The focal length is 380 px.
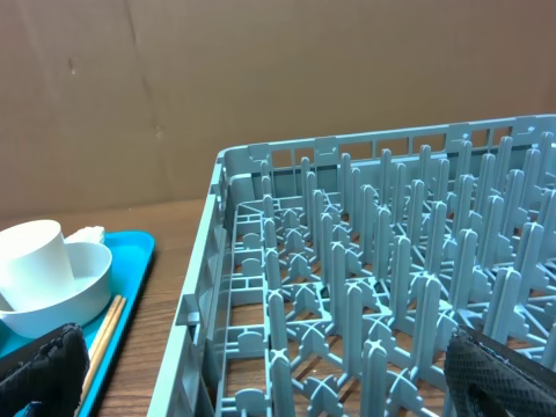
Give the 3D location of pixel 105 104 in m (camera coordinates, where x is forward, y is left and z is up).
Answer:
(0.558, 0.262, 0.157)

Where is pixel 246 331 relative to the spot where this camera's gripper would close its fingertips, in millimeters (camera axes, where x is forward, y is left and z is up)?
(225, 24, -71)

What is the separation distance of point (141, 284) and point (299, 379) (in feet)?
0.738

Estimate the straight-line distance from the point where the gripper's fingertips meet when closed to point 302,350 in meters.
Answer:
0.233

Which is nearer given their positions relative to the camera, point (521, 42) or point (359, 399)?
point (359, 399)

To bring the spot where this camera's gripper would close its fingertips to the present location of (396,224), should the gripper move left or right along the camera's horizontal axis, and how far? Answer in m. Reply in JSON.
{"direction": "right", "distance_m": 0.136}

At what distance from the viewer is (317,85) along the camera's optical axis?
0.565 m

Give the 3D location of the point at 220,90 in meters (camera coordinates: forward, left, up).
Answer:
(0.559, 0.087, 0.176)

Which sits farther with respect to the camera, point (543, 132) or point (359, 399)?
point (543, 132)

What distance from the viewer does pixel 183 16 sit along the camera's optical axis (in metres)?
0.509

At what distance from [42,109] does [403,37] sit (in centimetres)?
54.8

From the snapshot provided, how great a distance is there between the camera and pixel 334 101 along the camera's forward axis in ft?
1.894

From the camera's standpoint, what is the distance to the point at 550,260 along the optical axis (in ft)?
1.273

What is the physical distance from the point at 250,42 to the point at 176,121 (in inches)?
6.38

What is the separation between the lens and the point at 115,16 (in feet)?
1.652

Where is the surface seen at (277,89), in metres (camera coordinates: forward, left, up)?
(0.564, 0.002, 0.178)

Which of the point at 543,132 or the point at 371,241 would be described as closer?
the point at 371,241

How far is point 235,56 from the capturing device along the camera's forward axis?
0.538 m

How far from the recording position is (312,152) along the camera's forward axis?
53.4cm

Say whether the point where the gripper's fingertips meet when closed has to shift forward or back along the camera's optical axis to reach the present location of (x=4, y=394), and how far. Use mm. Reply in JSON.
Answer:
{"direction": "back", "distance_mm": 30}

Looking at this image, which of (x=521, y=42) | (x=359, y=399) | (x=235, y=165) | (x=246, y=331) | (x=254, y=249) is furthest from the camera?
(x=521, y=42)

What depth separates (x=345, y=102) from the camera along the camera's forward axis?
579mm

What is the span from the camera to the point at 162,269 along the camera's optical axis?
17.89 inches

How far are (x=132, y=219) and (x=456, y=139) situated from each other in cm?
48.3

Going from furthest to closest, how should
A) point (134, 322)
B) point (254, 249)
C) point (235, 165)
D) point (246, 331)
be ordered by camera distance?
point (235, 165)
point (254, 249)
point (134, 322)
point (246, 331)

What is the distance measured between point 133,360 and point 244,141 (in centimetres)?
37.0

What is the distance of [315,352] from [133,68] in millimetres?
460
